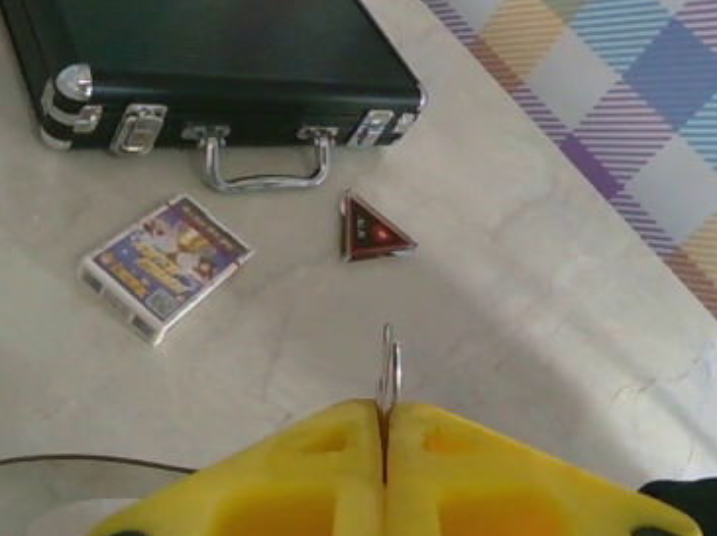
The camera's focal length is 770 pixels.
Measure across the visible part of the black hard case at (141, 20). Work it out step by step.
True size ≈ 29.3 cm
Endpoints: (6, 20), (372, 20)
Size in the image = 372 - 6 = 366 px
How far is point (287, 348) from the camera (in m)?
0.464
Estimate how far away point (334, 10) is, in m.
0.654
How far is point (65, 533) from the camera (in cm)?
32.6
